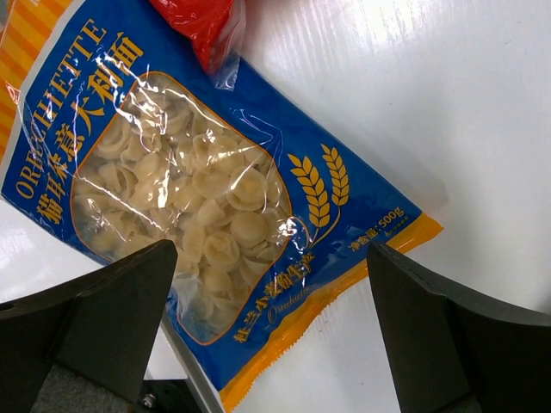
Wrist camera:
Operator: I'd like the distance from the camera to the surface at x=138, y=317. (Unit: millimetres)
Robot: 113 millimetres.
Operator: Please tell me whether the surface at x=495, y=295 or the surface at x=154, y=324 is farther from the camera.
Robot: The surface at x=495, y=295.
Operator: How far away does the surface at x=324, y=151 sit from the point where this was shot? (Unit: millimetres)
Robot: 176 millimetres.
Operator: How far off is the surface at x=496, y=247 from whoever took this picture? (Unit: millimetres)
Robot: 190 millimetres.
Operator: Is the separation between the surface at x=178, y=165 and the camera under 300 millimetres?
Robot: Yes.
